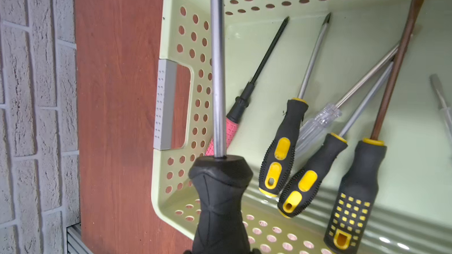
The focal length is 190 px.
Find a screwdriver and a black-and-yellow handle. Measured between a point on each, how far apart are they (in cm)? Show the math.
Screwdriver: at (277, 163), depth: about 17.8 cm
Black-and-yellow handle: at (300, 191), depth: about 17.4 cm
Offset in the image plane: about 3.0 cm
Depth offset = 17.8 - 17.4 = 0.4 cm
Distance = sqrt(offset in the image plane^2 + depth offset^2) = sqrt(3.0^2 + 0.4^2) = 3.0 cm
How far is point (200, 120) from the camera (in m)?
0.221
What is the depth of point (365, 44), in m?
0.155
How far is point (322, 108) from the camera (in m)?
0.177
